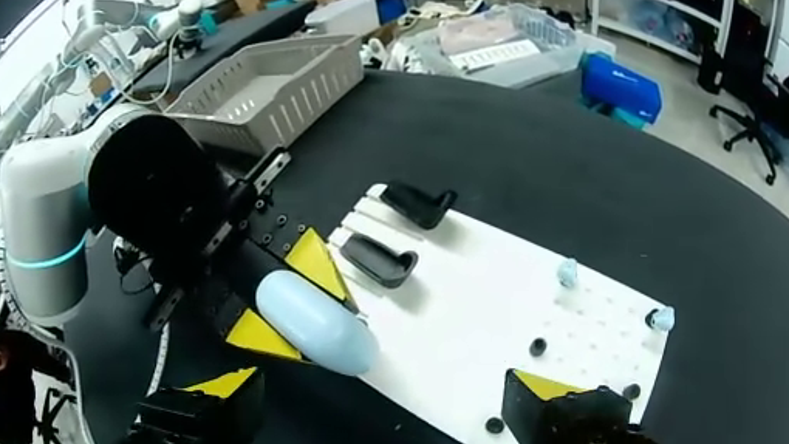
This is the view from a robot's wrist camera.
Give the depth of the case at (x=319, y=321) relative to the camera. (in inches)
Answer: approx. 4.4 in
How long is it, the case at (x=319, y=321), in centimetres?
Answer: approx. 5.5 cm
